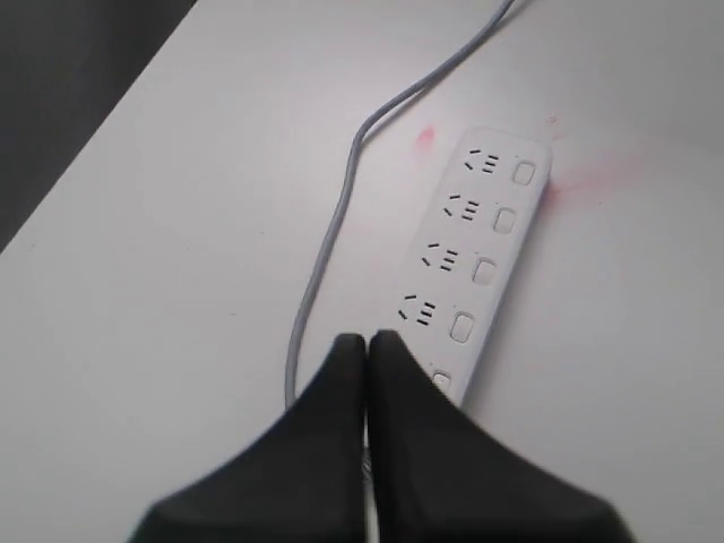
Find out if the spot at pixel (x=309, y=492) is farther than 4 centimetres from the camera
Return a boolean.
true
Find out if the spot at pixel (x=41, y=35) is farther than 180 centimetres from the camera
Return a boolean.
false
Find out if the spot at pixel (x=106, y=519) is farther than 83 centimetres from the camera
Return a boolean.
false
